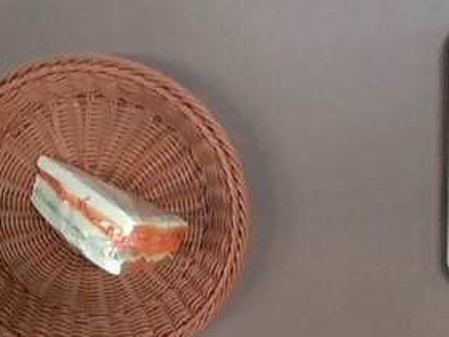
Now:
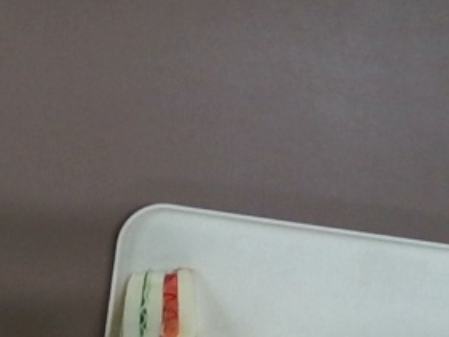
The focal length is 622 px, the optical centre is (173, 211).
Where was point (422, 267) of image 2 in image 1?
out of view
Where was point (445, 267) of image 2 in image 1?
out of view
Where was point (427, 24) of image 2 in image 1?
out of view
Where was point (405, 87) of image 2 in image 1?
out of view
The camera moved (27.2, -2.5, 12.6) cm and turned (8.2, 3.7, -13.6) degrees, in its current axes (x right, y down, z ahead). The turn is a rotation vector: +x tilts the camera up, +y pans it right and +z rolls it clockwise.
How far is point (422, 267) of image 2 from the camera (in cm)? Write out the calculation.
Match in image 1: out of view, so can't triangulate
Estimated depth: about 46.5 cm
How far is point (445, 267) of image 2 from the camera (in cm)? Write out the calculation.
Match in image 1: out of view, so can't triangulate
Estimated depth: about 46.4 cm
